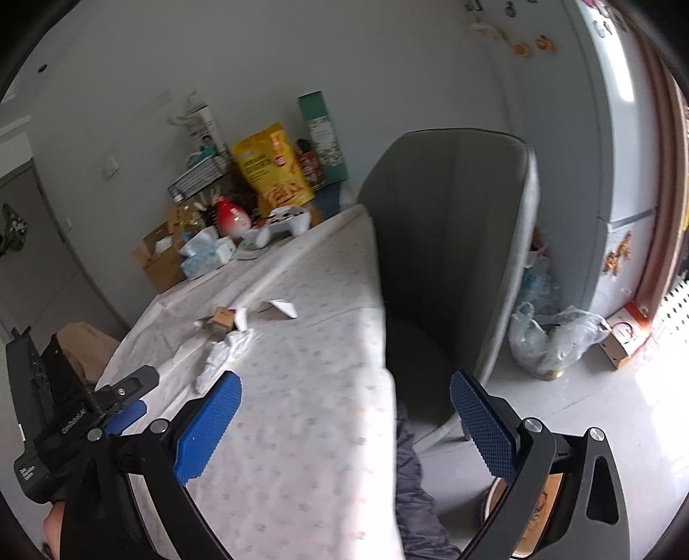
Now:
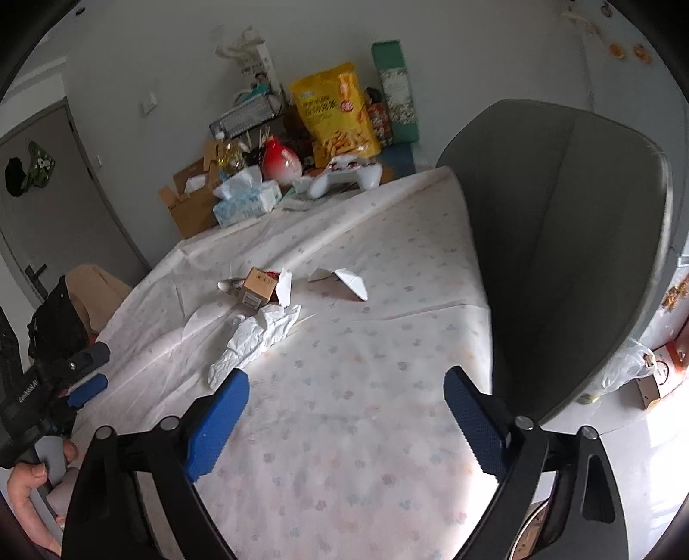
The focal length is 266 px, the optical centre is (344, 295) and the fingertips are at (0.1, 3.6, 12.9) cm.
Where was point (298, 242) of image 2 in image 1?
[248, 285]
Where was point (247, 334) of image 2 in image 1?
[219, 352]
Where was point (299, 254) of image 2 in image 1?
[250, 294]
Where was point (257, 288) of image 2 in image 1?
[223, 320]
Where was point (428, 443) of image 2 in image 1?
[334, 395]
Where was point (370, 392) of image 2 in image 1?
[298, 372]
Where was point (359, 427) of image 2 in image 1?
[292, 393]
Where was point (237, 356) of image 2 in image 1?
[214, 367]
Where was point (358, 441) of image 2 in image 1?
[291, 402]
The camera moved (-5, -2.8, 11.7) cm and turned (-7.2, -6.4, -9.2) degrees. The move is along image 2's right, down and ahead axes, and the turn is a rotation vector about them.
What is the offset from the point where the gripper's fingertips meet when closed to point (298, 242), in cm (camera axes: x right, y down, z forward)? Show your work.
In image 1: (248, 285)
Lens distortion: too large to triangulate
Depth ≈ 35.0 cm
Right of the camera ≈ -6.2 cm
Down from the camera ≈ -7.1 cm
From the fingertips = (right, down, depth) − fingertips = (-6.2, -7.1, 35.0) − (0.1, 3.6, 12.9) = (-6.3, -10.7, 22.1) cm
Would closing now pinch that exact spot? no
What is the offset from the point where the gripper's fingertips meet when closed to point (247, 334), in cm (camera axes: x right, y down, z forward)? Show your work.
In image 1: (219, 352)
Lens distortion: too large to triangulate
Depth ≈ 23.8 cm
Right of the camera ≈ -9.2 cm
Down from the camera ≈ 3.8 cm
From the fingertips = (right, down, depth) − fingertips = (-9.2, 3.8, 23.8) − (0.1, 3.6, 12.9) = (-9.3, 0.2, 10.9) cm
Would closing now pinch that exact spot? no
